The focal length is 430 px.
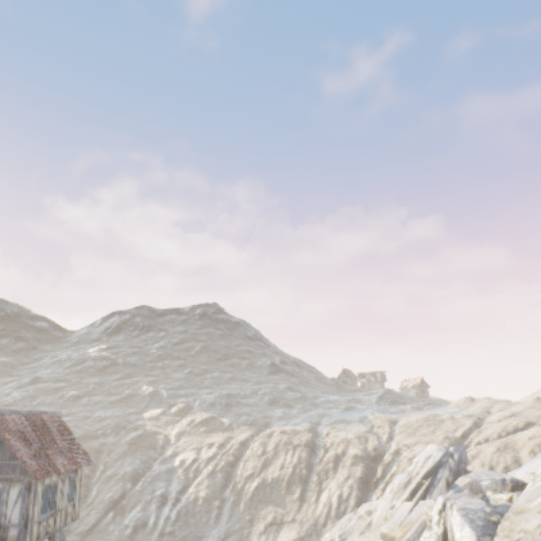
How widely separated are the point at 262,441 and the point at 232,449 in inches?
161

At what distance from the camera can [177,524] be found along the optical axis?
131 ft

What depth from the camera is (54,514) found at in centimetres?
1970

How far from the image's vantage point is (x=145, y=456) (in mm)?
53141

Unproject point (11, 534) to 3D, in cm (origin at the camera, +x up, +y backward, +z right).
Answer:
(-1170, -1699, -1144)

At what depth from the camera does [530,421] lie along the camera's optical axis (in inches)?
1971

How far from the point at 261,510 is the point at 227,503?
3886 millimetres

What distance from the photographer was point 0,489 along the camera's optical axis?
17.6 metres

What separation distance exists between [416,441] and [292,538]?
21.0 meters

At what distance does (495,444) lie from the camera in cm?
4480

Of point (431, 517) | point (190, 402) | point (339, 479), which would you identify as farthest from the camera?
point (190, 402)

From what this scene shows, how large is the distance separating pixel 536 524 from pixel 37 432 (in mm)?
26431

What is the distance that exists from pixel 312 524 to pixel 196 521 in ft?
37.9

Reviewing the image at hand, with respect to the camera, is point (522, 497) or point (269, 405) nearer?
point (522, 497)

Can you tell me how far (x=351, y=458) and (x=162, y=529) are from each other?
22.2m

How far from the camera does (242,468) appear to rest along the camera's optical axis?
49.7 m

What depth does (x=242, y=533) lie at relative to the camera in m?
39.1

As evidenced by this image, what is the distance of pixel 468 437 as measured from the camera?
50.6 meters

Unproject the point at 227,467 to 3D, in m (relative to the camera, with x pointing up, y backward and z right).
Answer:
(-24.26, -50.12, -5.39)

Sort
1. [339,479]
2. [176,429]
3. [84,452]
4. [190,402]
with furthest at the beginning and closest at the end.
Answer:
[190,402]
[176,429]
[339,479]
[84,452]

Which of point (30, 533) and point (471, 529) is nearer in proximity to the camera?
point (30, 533)

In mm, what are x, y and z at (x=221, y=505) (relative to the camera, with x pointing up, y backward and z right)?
(-25267, -43428, -5275)

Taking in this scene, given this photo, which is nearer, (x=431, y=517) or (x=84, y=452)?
(x=84, y=452)
